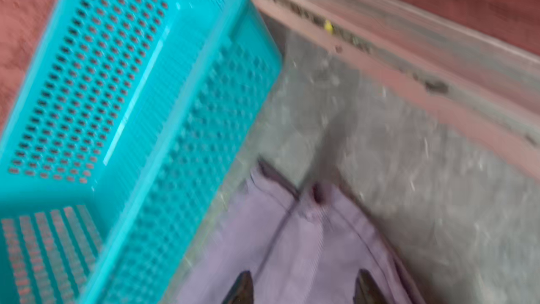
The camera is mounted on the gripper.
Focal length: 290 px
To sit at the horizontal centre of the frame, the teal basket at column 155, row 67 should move right.
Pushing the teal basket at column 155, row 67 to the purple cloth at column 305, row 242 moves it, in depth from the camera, closer
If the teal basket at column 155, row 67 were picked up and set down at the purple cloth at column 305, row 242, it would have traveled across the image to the right.
